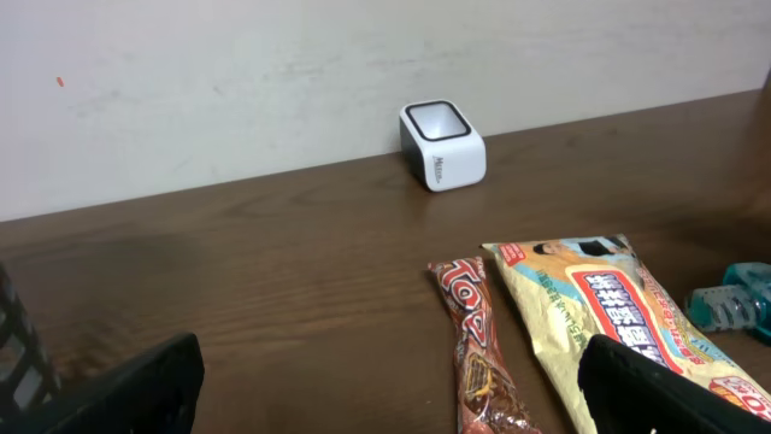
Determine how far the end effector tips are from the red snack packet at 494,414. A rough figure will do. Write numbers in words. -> seventeen centimetres
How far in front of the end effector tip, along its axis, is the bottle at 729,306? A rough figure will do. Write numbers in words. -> sixteen centimetres
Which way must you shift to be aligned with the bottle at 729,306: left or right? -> right
